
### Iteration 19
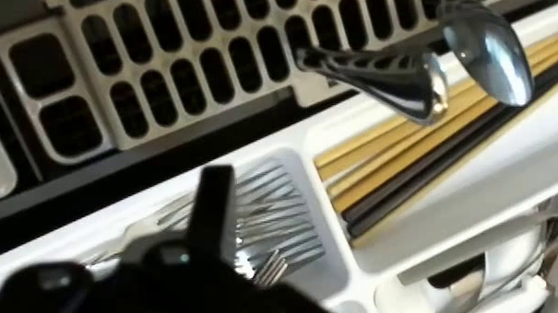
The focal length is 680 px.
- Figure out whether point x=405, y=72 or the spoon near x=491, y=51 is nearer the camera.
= point x=405, y=72

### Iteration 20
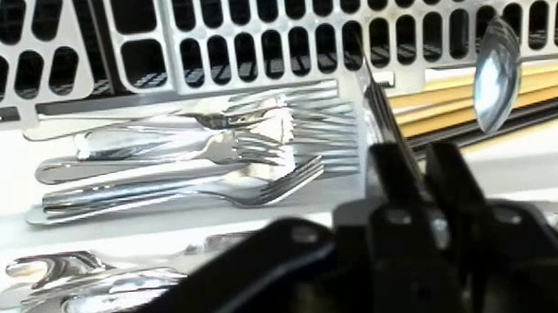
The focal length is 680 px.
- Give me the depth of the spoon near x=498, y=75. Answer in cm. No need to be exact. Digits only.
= 28
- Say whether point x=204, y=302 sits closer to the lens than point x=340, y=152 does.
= Yep.
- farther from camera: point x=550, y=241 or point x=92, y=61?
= point x=92, y=61
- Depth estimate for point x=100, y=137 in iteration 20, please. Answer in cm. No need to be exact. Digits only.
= 45
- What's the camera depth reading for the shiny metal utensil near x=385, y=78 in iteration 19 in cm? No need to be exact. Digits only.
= 21

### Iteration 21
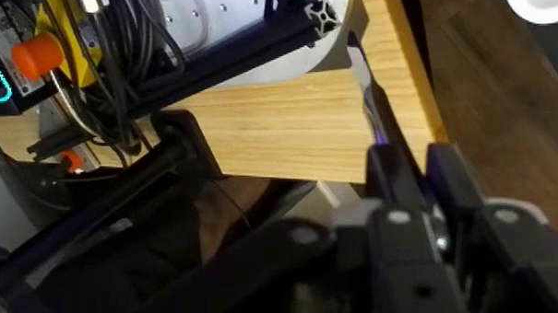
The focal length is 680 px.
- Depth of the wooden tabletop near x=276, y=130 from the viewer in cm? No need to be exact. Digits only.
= 62
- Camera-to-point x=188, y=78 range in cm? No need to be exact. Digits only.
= 61
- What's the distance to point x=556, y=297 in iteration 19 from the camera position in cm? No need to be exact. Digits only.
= 42
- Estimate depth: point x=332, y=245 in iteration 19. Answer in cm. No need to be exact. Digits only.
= 39
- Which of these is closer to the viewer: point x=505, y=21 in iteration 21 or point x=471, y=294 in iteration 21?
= point x=471, y=294 in iteration 21
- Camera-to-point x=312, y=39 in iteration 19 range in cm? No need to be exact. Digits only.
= 27
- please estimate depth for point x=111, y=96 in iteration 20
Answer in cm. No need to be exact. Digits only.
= 33
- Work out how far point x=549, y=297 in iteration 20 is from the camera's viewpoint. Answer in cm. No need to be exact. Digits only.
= 10
